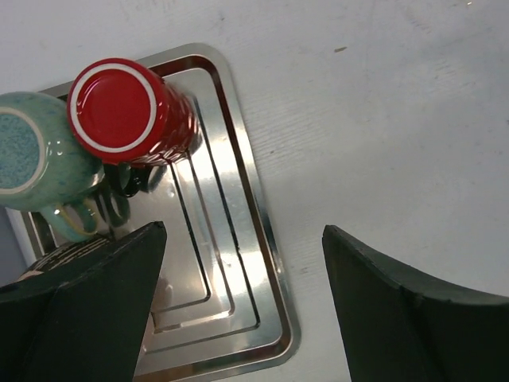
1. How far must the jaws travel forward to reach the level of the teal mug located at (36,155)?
9.9 centimetres
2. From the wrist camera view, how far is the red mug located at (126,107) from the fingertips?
15.7 centimetres
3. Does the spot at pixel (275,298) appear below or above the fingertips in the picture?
below
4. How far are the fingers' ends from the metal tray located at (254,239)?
18.5 centimetres
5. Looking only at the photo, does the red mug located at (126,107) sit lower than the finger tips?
no
